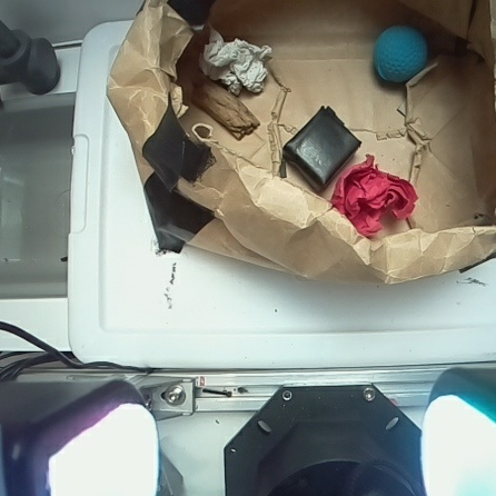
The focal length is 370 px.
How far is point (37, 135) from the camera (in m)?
0.338
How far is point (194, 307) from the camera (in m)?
0.297
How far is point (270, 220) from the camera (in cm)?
21.1
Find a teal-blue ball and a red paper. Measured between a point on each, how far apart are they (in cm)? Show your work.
Teal-blue ball: pixel (400, 47), depth ≈ 26.5 cm
Red paper: pixel (368, 194), depth ≈ 26.7 cm
Difference in the image plane ≈ 11.4 cm
Depth difference = 26.7 − 26.5 = 0.2 cm
Total distance = √(difference in the image plane² + depth difference²) = √(11.4² + 0.2²) = 11.4 cm
